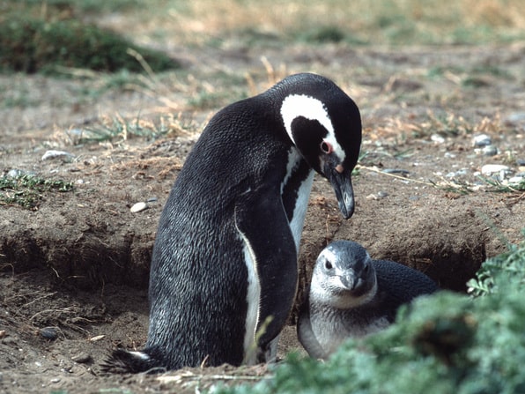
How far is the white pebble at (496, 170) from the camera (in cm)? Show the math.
Opposite edges: (480, 169), (509, 169)
Real span ≈ 18.1 cm
Span in pixels = 509 - 480 = 29 px
Focal length ≈ 1730 px
Depth = focal length × real span / span in pixels = 1730 × 18.1 / 29 = 1079.8 cm
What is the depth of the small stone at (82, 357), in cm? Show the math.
Opposite edges: (71, 357), (91, 358)
Real span ≈ 10.4 cm
Span in pixels = √((91 - 71)² + (358 - 357)²) = 20 px
Depth = focal length × real span / span in pixels = 1730 × 10.4 / 20 = 899.6 cm
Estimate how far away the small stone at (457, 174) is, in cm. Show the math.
Opposite edges: (445, 176), (467, 171)
Real span ≈ 14.2 cm
Span in pixels = √((467 - 445)² + (176 - 171)²) = 23 px
Depth = focal length × real span / span in pixels = 1730 × 14.2 / 23 = 1068.1 cm
